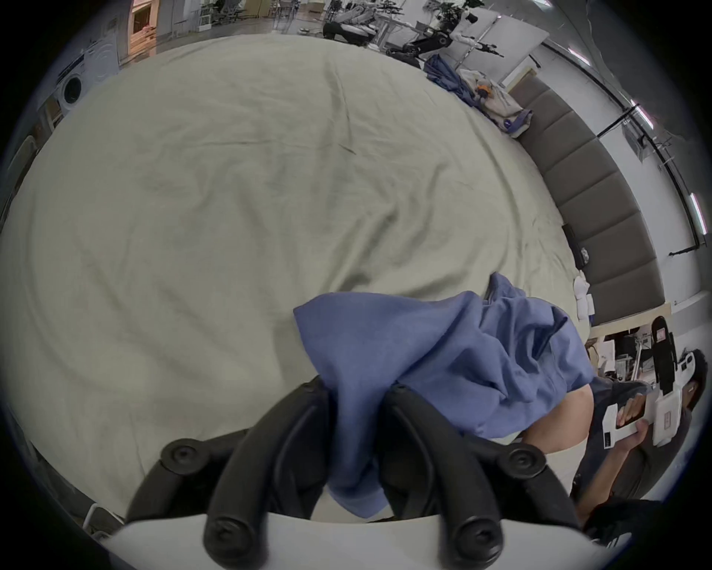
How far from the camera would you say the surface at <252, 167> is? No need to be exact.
roughly 15 cm
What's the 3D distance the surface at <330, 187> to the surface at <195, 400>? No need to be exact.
roughly 19 cm
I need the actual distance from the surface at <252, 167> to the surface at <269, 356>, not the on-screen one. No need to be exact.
roughly 16 cm
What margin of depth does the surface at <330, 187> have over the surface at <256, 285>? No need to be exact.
roughly 4 cm
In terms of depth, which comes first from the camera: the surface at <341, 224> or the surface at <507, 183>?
the surface at <341, 224>
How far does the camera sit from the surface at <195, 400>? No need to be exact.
roughly 10 cm
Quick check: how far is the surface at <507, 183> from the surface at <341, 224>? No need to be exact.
roughly 42 cm
